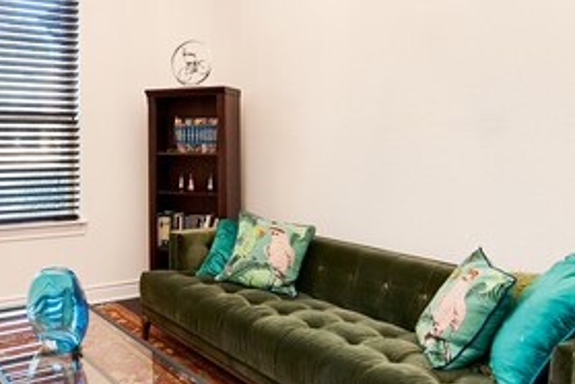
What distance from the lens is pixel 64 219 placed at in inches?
156

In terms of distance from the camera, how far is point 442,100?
9.95 ft

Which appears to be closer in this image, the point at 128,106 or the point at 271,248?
the point at 271,248

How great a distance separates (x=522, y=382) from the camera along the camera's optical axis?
207 centimetres

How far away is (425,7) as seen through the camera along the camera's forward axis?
305 centimetres

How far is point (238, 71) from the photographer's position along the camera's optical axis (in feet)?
14.1

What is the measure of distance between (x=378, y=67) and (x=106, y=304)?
2499mm

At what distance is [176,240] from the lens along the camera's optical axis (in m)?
3.47

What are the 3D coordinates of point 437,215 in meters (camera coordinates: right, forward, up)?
(0.72, 3.12, -0.10)

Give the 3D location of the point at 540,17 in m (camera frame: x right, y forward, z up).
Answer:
(1.05, 2.65, 0.77)

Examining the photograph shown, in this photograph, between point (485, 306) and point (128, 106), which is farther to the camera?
point (128, 106)

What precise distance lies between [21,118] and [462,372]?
305 centimetres

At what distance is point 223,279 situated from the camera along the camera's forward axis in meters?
3.27

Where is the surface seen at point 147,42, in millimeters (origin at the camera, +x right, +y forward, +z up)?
(-1104, 4218, 1175)

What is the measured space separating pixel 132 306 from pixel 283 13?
234cm

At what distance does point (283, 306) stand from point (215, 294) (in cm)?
35

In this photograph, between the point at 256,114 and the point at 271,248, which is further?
the point at 256,114

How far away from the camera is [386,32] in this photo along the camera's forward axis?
10.7 feet

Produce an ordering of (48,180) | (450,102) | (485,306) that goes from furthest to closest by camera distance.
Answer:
(48,180), (450,102), (485,306)

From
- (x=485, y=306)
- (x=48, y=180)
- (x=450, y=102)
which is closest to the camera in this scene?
(x=485, y=306)

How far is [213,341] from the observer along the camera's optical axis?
2833mm

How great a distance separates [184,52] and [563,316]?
3.20 metres

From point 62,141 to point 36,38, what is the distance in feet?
2.54
